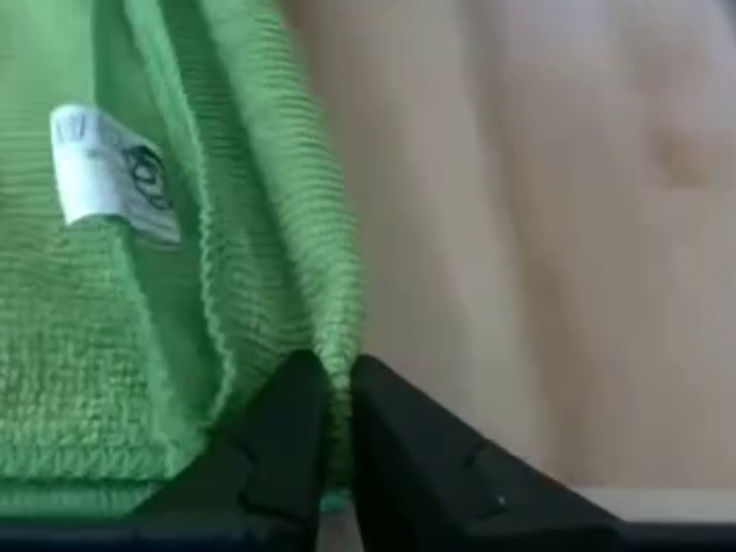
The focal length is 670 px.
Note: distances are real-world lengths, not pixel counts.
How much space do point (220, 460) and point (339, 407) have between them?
3.2 centimetres

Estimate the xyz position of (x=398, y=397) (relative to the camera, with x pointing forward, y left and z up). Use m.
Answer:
(0.089, -0.004, -0.016)

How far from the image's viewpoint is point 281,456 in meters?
0.069

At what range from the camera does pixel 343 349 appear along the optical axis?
0.334 ft

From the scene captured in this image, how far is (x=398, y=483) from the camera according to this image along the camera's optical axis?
0.075m

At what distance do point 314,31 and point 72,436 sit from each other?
95mm

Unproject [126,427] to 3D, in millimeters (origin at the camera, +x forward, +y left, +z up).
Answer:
(99, 38, -24)

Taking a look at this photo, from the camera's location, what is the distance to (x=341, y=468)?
97mm

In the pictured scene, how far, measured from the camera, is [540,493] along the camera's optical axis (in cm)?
6.6

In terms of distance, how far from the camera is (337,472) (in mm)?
97

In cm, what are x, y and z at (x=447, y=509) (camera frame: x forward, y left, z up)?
(6.2, -0.7, -2.1)

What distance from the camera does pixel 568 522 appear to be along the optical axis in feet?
0.198

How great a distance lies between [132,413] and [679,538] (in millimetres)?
83

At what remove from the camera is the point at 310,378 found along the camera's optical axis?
0.309 feet

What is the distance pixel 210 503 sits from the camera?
5.9 centimetres
